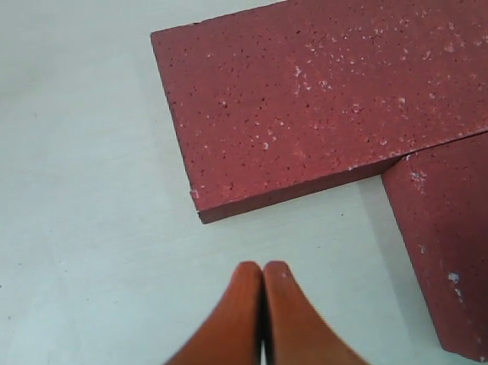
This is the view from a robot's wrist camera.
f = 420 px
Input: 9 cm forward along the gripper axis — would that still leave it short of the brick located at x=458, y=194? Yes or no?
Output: yes
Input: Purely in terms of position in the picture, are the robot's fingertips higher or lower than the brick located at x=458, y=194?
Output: lower
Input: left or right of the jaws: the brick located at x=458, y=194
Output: right
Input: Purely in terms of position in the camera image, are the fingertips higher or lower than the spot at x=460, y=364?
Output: higher
